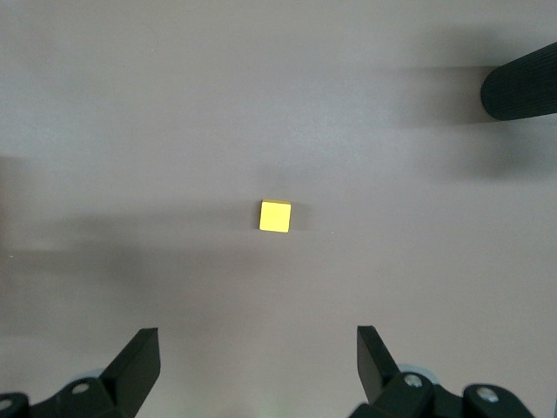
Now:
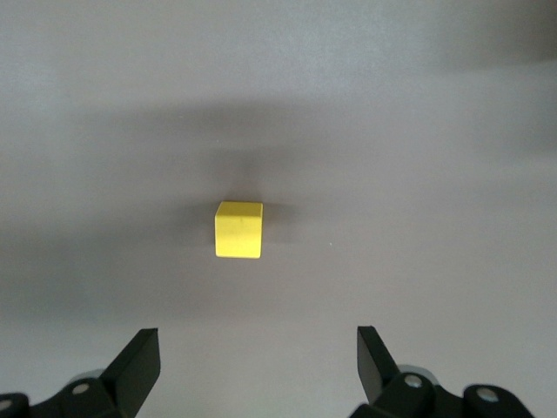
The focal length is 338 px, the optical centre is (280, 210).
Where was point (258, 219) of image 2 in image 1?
[288, 205]
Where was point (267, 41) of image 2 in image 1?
[299, 104]
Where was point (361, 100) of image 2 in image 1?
[353, 140]
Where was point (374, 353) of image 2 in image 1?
on the gripper
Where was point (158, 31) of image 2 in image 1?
[237, 95]
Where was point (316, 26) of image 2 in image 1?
[327, 98]
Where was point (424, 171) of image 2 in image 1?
[392, 186]
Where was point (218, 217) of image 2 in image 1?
[263, 204]
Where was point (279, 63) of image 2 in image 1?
[306, 117]
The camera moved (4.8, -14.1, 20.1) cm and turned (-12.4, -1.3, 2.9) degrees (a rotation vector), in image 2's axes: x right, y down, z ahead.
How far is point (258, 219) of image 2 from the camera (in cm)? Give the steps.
In image 1: (288, 205)
Lens distortion: small
With the camera's turn undone = (288, 205) rotated by (12.4, 1.3, -2.9) degrees = (294, 130)
Shift in y = 130 − 219 = -89 px
Pixels from centre = 130 − 210 = -80 px
Depth = (focal length × move down − pixels from centre × move ahead) / shift = (338 × (-14.1) − (-80) × 20.1) / (-89) = (-4765.8 − (-1608)) / (-89) = -3157.8 / (-89) = 35.5 cm
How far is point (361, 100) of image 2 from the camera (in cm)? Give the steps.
In image 1: (353, 140)
Lens distortion: small
With the camera's turn undone = (353, 140) rotated by (12.4, 1.3, -2.9) degrees = (361, 54)
Shift in y = 54 − 100 = -46 px
Pixels from centre = 54 − 210 = -156 px
Depth = (focal length × move down − pixels from centre × move ahead) / shift = (338 × (-14.1) − (-156) × 20.1) / (-46) = (-4765.8 − (-3135.6)) / (-46) = -1630.2 / (-46) = 35.4 cm
